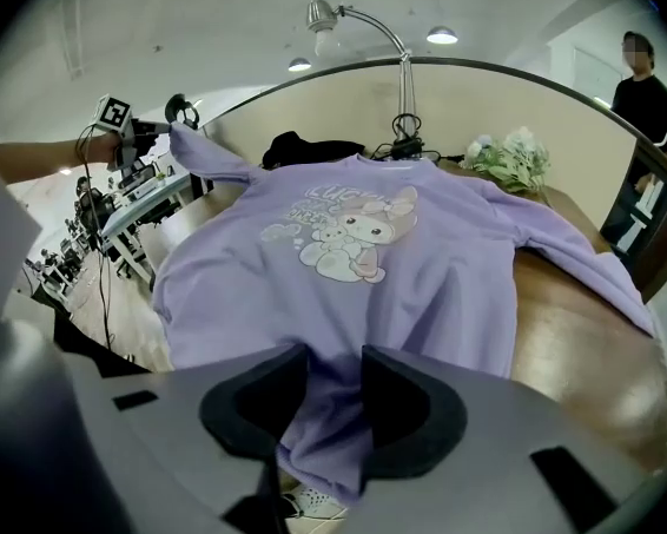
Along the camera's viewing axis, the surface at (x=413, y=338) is 113 millimetres out.
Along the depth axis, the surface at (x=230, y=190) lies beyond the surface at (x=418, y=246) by 256 millimetres.
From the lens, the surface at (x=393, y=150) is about 313 millimetres away.
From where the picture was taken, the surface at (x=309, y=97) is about 443 millimetres away.
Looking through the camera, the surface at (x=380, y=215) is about 219 millimetres away.
